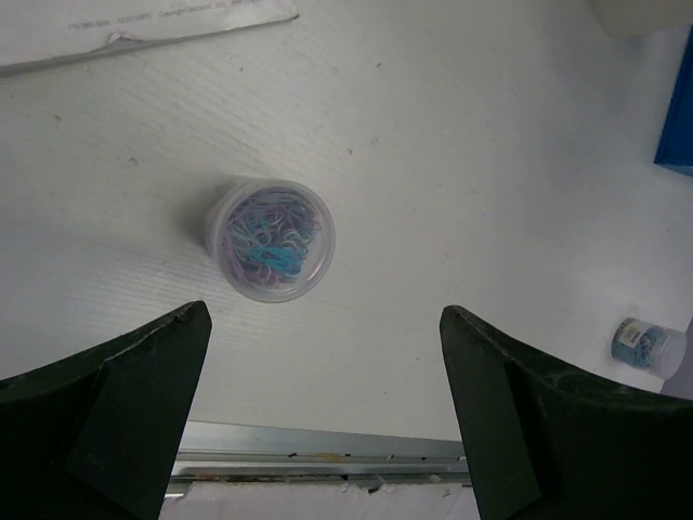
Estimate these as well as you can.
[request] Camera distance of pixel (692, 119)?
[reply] About 438 mm
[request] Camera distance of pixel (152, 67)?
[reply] About 200 mm
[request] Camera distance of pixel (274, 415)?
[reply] About 287 mm
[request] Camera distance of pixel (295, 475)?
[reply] About 316 mm
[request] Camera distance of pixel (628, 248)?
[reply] About 482 mm
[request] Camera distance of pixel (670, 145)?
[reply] About 453 mm
